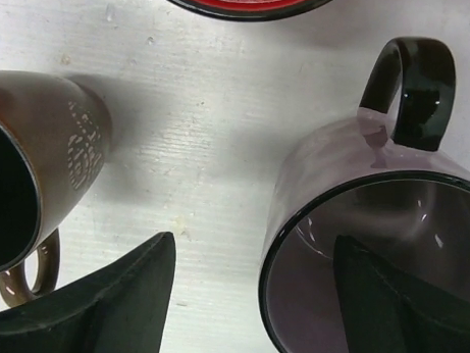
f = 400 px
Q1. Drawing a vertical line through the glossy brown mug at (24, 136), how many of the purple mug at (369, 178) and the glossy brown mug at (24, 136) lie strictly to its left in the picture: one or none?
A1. none

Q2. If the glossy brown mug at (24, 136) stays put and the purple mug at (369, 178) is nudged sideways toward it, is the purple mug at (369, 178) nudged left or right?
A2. left

